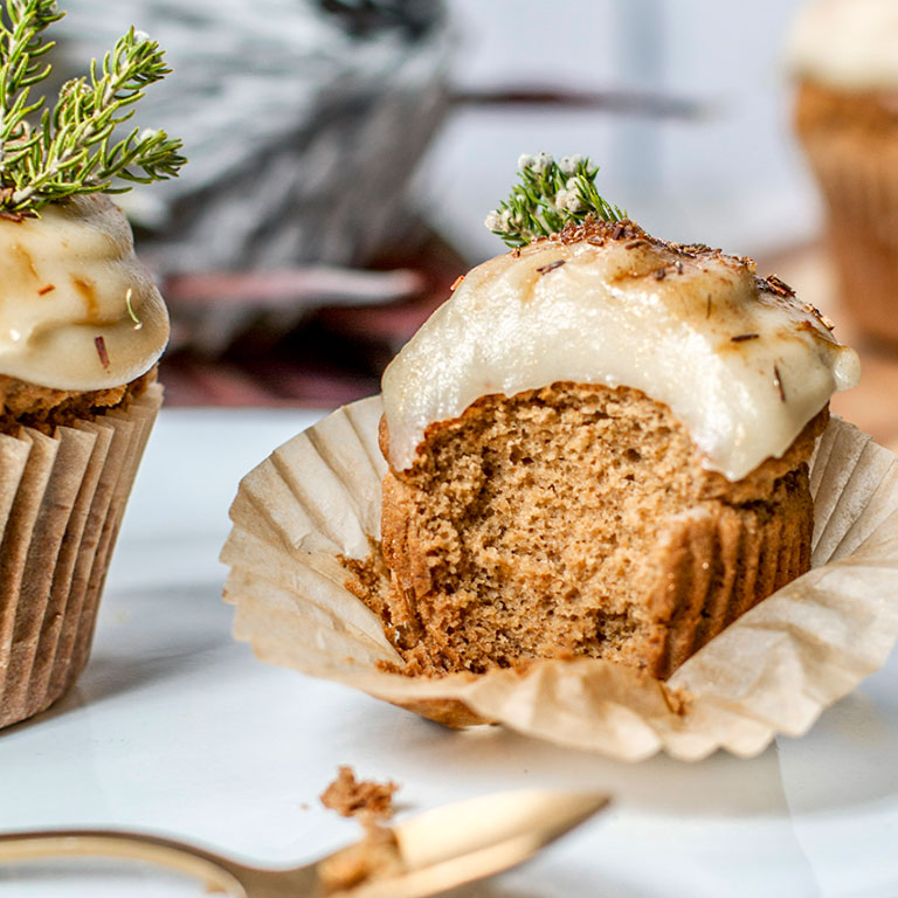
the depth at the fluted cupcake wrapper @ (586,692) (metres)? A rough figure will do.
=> approximately 0.38 metres
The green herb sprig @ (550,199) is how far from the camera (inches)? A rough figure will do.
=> approximately 16 inches
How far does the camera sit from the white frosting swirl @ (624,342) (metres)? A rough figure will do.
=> approximately 0.39 metres
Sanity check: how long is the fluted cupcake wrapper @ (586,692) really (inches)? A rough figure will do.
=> approximately 4 inches
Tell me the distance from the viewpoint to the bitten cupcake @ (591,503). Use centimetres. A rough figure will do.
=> approximately 40 centimetres
